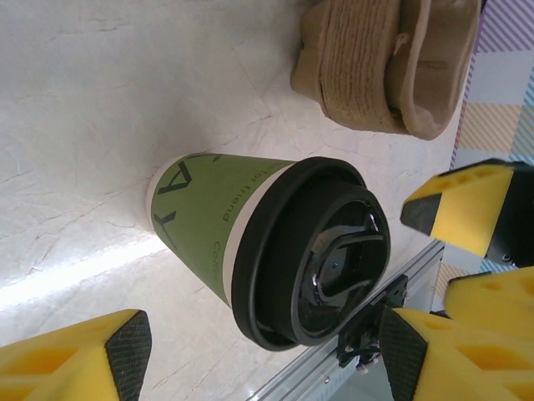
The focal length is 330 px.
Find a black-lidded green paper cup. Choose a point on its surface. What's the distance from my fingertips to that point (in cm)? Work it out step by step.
Where the fingertips would meet: pixel (265, 325), depth ≈ 9.3 cm
Black-lidded green paper cup: pixel (286, 238), depth ≈ 11.7 cm
Ahead = object depth − fingertip depth = 11.7 − 9.3 = 2.4 cm
Right of the fingertips ≈ 0.8 cm
Down from the fingertips ≈ -2.2 cm
Straight-line distance = √(ahead² + right² + down²) = √(2.4² + 0.8² + (-2.2)²) = 3.4 cm
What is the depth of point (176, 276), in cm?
23.2
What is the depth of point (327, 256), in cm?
12.8
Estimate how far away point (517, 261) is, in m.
0.199
